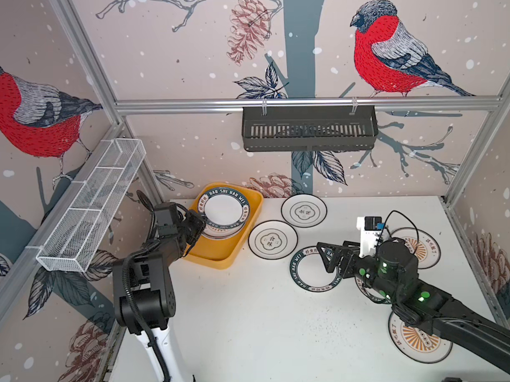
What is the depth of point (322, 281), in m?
0.982
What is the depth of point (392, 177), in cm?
120.0
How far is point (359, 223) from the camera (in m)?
0.671
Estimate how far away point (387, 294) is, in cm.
61.0
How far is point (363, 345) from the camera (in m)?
0.866
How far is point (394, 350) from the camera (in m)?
0.849
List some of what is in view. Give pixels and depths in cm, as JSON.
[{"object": "black hanging wire basket", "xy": [355, 128], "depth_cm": 95.4}]
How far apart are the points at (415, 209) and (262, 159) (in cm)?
62.9
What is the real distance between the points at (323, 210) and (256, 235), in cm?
28.3
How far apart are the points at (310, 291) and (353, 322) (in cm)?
15.6
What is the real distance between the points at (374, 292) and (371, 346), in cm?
30.4
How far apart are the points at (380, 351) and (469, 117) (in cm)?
79.2
